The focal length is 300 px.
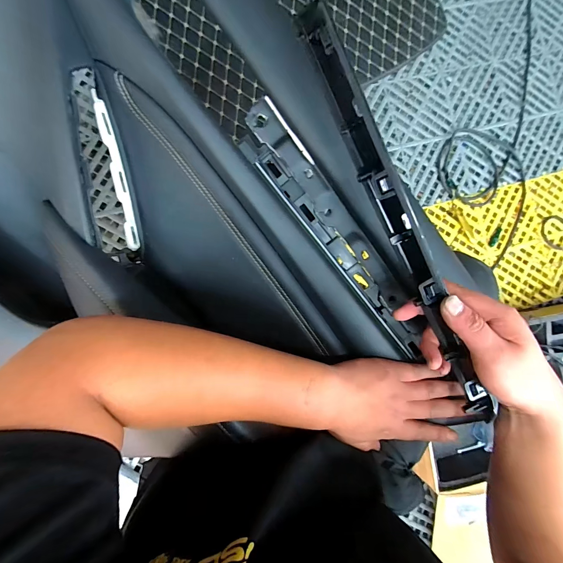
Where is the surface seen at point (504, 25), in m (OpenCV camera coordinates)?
(0.764, -0.872, 1.053)

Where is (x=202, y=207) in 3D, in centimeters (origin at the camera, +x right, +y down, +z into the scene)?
(-9.3, -8.7, 36.5)

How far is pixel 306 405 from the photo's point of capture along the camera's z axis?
10.94 inches

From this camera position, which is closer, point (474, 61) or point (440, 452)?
point (440, 452)

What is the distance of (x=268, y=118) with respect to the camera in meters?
0.335

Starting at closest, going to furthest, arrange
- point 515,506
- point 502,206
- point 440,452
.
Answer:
point 515,506, point 440,452, point 502,206

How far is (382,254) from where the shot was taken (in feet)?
1.139

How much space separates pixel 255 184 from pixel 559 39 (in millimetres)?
1460

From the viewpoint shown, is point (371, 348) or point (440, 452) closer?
point (371, 348)

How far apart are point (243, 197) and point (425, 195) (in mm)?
812

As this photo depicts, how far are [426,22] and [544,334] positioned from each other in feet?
3.415

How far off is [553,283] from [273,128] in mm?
1166

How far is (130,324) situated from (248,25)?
0.324 metres

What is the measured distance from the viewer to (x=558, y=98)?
106.6 centimetres

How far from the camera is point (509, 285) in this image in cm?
98.2

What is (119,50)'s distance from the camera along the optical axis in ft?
1.107

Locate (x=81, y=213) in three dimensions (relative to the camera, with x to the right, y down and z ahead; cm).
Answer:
(-20.9, -7.0, 32.4)

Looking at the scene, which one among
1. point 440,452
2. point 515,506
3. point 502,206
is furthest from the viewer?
point 502,206

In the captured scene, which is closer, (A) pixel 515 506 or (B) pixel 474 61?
(A) pixel 515 506

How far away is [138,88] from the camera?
1.136 feet

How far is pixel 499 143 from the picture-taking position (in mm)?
1019

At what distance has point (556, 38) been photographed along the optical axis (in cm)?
108.3

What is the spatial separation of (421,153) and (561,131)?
1.802 feet
